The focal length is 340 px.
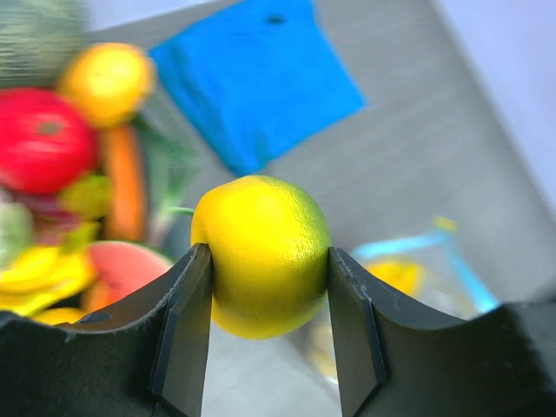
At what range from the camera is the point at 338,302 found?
4.57 inches

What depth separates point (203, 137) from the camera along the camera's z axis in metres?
0.44

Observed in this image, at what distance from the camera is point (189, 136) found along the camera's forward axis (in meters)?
0.44

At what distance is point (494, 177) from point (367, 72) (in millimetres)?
298

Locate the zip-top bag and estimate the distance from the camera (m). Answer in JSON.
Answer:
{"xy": [417, 278], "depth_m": 0.430}

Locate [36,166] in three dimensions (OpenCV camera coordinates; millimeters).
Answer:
(-169, -31, 234)

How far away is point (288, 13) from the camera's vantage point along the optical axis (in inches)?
19.54

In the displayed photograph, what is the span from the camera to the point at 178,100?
433 millimetres

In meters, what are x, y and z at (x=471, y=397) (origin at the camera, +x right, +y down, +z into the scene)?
(0.026, 0.025, 0.046)

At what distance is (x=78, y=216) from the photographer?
0.914 feet

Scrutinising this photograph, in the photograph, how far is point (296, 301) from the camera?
0.432 ft

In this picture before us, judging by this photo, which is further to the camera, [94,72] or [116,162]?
[116,162]

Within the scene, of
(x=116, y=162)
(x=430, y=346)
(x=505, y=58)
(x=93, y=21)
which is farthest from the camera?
(x=505, y=58)

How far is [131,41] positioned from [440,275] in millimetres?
554

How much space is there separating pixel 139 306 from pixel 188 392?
0.04 metres

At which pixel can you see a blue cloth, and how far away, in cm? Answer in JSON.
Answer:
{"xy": [256, 78], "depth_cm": 46.4}

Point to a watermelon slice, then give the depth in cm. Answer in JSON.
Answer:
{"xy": [122, 265], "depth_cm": 28.9}

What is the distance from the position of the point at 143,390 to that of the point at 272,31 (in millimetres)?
509

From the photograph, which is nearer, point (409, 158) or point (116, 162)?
point (116, 162)

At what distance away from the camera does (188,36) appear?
43.4 centimetres

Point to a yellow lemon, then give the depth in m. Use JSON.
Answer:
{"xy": [261, 252], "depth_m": 0.127}
